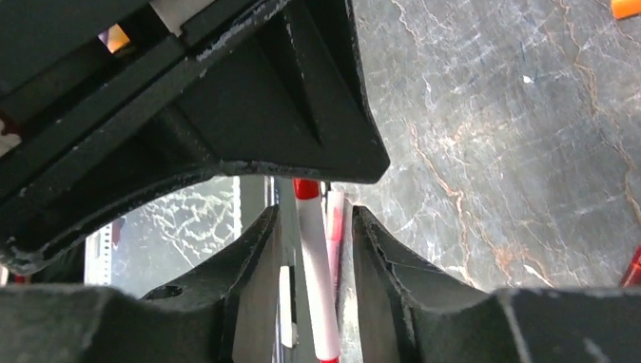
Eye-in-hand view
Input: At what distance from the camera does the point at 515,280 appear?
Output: roughly 23.9 centimetres
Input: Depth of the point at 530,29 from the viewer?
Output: roughly 24.0 centimetres
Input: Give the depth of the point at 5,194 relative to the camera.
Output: roughly 6.7 centimetres
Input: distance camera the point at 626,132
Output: roughly 20.6 centimetres
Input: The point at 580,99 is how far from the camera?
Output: roughly 22.0 centimetres
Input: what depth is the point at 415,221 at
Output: roughly 28.6 centimetres
